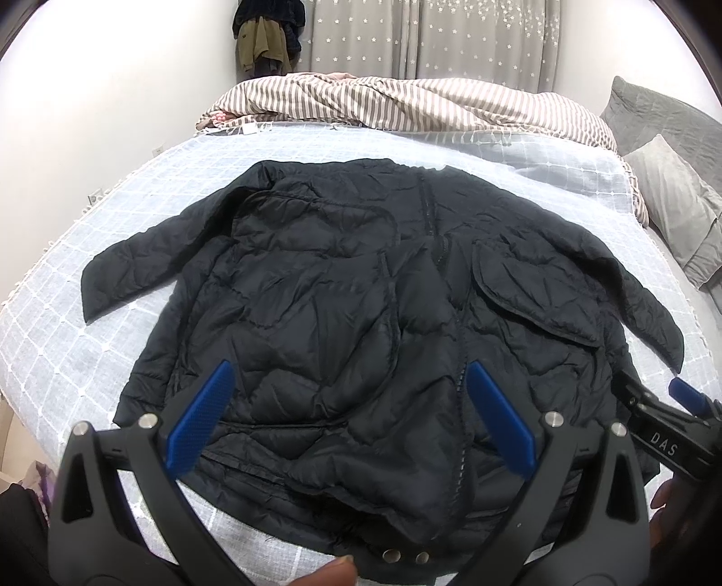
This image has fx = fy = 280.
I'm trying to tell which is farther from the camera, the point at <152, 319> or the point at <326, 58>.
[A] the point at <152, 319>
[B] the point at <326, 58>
B
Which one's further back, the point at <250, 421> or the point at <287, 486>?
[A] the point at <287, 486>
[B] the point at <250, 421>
B
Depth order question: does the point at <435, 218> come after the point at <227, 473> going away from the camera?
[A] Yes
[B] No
A
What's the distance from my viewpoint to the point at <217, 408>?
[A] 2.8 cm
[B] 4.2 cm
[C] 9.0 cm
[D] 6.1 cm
C
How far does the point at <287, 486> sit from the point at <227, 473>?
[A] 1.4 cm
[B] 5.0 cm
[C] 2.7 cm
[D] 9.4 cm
B
